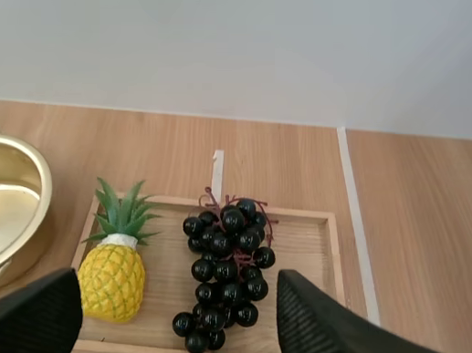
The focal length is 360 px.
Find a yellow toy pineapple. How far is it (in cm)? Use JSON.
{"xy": [111, 272], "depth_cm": 29.2}
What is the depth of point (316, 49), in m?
0.39
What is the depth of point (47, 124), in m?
0.47
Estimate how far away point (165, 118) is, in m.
0.48
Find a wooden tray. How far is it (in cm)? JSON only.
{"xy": [304, 244], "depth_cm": 37.6}
